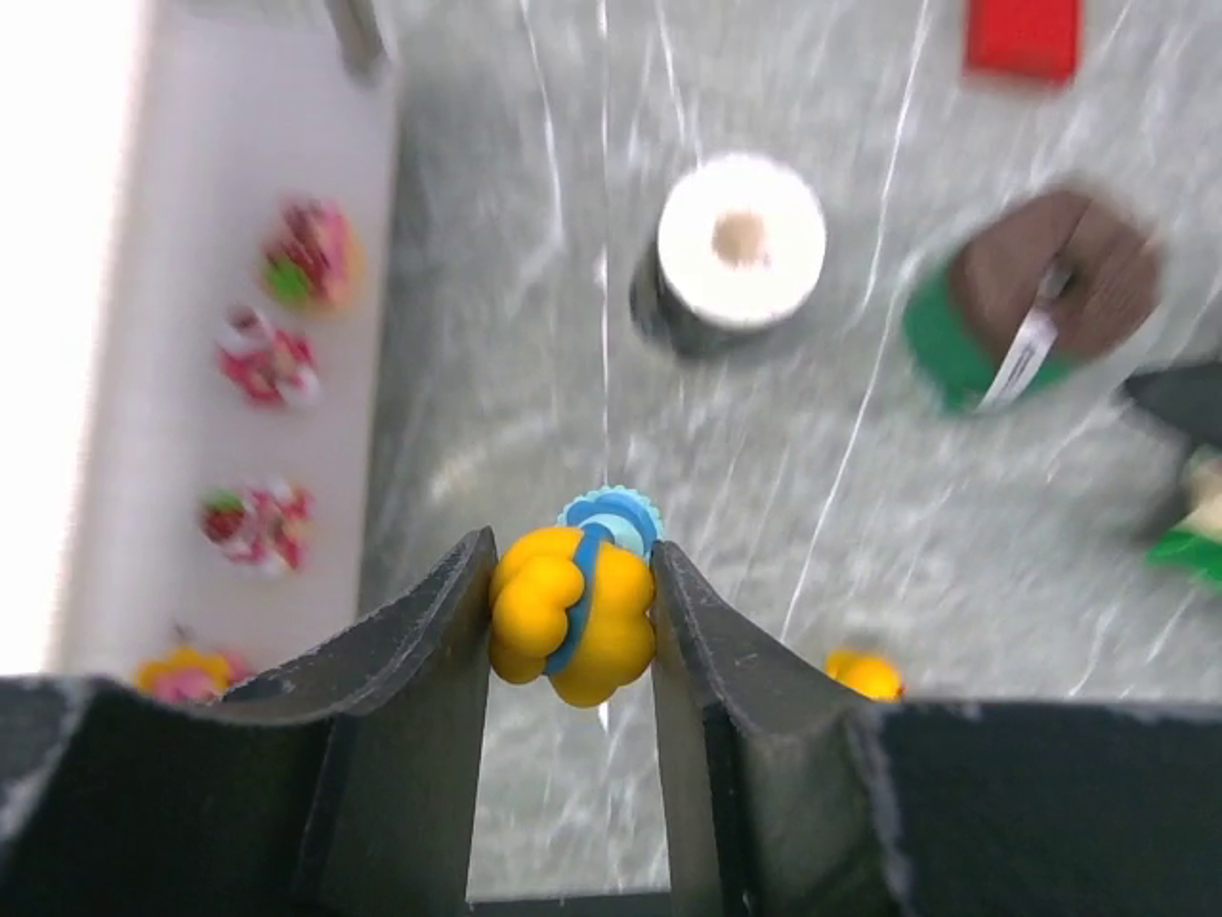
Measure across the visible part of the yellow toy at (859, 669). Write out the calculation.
Real size ≈ 5.4 cm
Opposite edges: (830, 655), (902, 691)
Size in pixels = sqrt((902 - 830)^2 + (691 - 655)^2) = 80 px
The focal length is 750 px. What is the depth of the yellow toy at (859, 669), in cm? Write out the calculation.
Distance = focal length * real size / size in pixels = 750 * 5.4 / 80 = 50.6 cm
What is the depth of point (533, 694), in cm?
49.3
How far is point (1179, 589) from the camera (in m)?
0.562
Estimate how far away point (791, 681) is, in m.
0.078
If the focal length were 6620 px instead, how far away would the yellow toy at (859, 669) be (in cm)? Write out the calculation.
Distance = focal length * real size / size in pixels = 6620 * 5.4 / 80 = 446.9 cm
